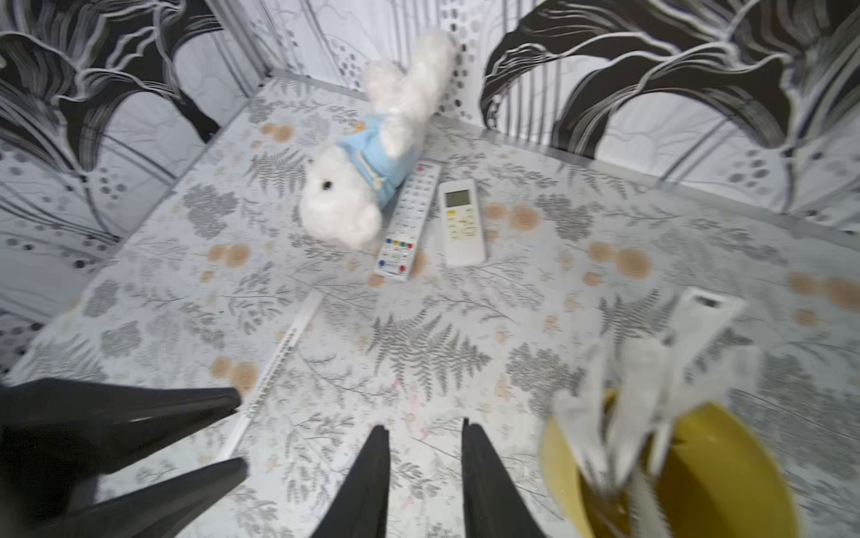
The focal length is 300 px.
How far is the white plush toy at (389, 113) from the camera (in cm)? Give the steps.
Actual size ≈ 29.8 cm
Edge pixels: (320, 239), (436, 29)
Apparent size = √((436 − 320)² + (239 − 29)²) = 240 px
Distance = focal length × actual size / apparent size = 300 × 29.8 / 240 = 37.2 cm
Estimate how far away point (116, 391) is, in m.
0.140
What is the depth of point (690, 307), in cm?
15.3
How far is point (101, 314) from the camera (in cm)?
47.0
